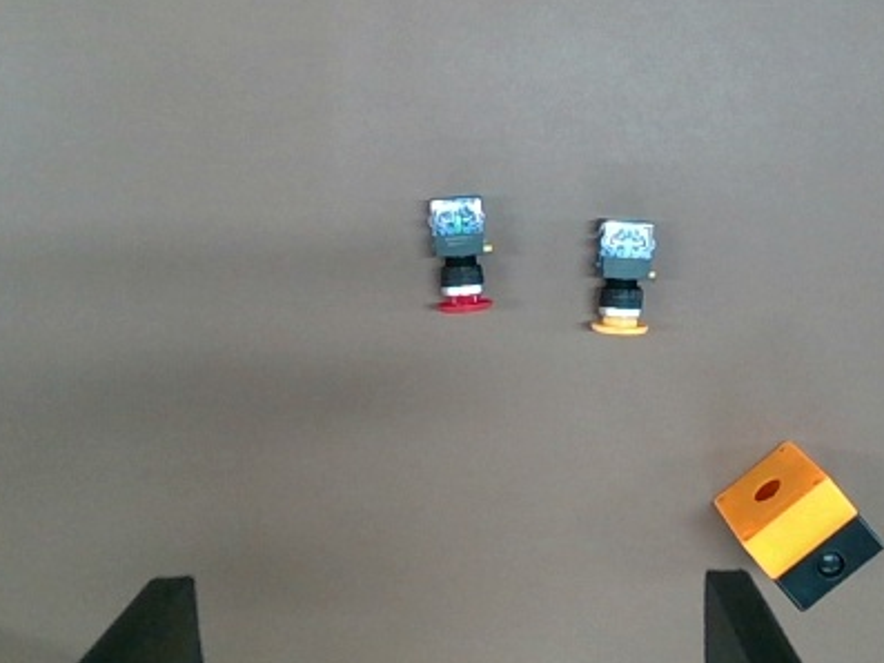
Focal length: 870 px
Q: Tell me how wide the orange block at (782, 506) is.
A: approx. 69 mm
